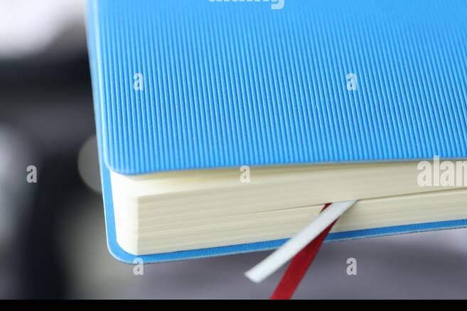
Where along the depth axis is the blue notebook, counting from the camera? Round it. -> 13 in
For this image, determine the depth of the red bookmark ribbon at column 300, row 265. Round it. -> 12 in
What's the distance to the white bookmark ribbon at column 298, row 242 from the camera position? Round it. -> 12 in
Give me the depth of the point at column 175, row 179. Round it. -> 12 in
